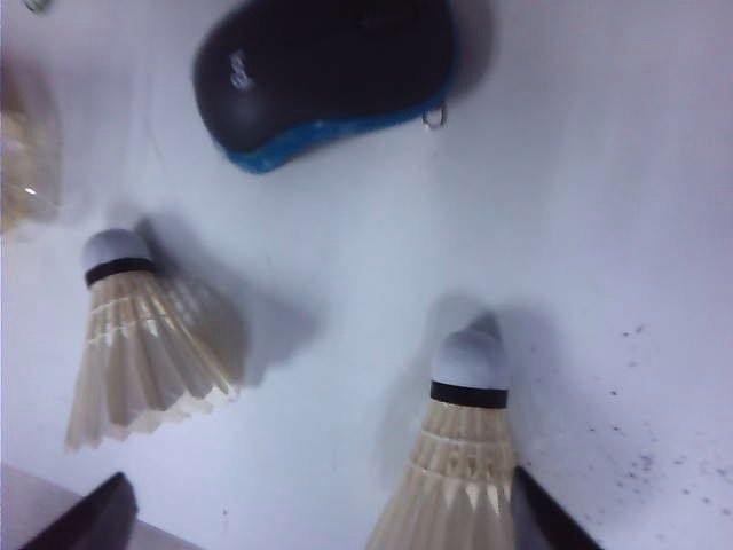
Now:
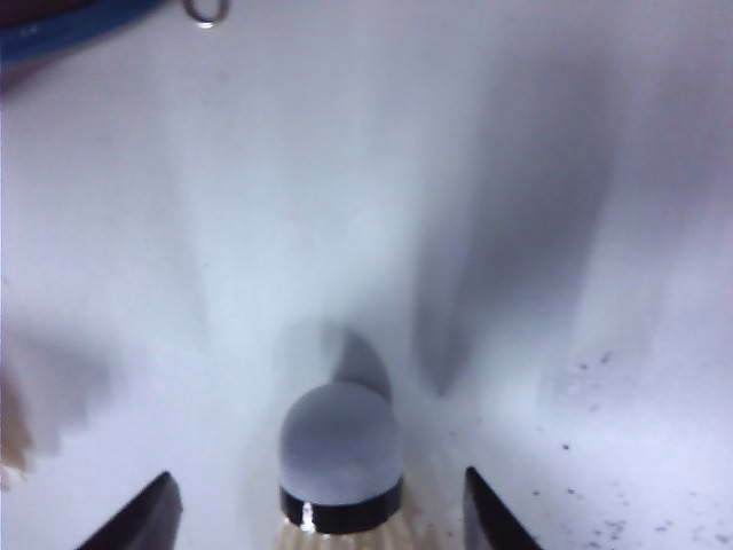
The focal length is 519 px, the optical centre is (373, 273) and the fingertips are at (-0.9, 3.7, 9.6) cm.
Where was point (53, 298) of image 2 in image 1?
[296, 272]
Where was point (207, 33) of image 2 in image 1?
[432, 133]
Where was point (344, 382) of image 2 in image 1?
[474, 329]
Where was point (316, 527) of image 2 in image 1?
[455, 402]
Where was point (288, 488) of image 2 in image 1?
[437, 379]
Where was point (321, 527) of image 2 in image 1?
[458, 402]
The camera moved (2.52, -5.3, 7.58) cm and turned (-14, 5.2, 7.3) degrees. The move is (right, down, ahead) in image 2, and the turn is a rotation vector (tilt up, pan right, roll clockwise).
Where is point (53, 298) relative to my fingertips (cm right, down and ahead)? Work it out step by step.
Same point in image 1: (296, 272)
Lens distortion: small
With the camera's turn undone = (296, 272) rotated by (14, -5.2, -7.3) degrees = (236, 155)
Disparity in x = 236 - 53 = 183 px
Pixels from centre = 236 - 373 = -137 px
Depth = (focal length × move right - pixels from centre × move ahead) / disparity = (519 × 2.52 - (-137) × 7.58) / 183 = (1307.88 - (-1038.46)) / 183 = 2346.34 / 183 = 12.8 cm
Right of the camera = (x - centre x) × depth / focal length = (53 - 373) × 12.8 / 519 = -7.9 cm
Down from the camera = (y - centre y) × depth / focal length = (298 - 273) × 12.8 / 519 = 0.6 cm
From the fingertips = (right, down, depth) - fingertips = (-7.9, 0.6, 12.8) - (-0.9, 3.7, 9.6) = (-7.0, -3.1, 3.2) cm
Is that point where the fingertips would close? no
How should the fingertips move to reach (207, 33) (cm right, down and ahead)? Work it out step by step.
Same point in image 1: (432, 133)
Lens distortion: small
With the camera's turn undone = (432, 133) rotated by (14, -5.2, -7.3) degrees = (360, -19)
Disparity in x = 360 - 207 = 153 px
Pixels from centre = 360 - 373 = -13 px
Depth = (focal length × move right - pixels from centre × move ahead) / disparity = (519 × 2.52 - (-13) × 7.58) / 153 = (1307.88 - (-98.54)) / 153 = 1406.42 / 153 = 9.2 cm
Right of the camera = (x - centre x) × depth / focal length = (207 - 373) × 9.2 / 519 = -2.9 cm
Down from the camera = (y - centre y) × depth / focal length = (33 - 273) × 9.2 / 519 = -4.3 cm
From the fingertips = (right, down, depth) - fingertips = (-2.9, -4.3, 9.2) - (-0.9, 3.7, 9.6) = (-2.0, -8.0, -0.4) cm
Is that point where the fingertips would close? no
